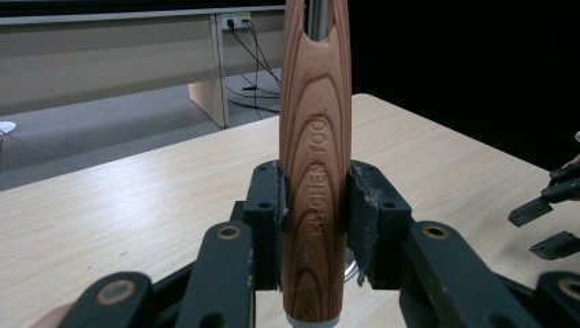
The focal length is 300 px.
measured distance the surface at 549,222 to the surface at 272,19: 6ft
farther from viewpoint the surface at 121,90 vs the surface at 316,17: the surface at 121,90
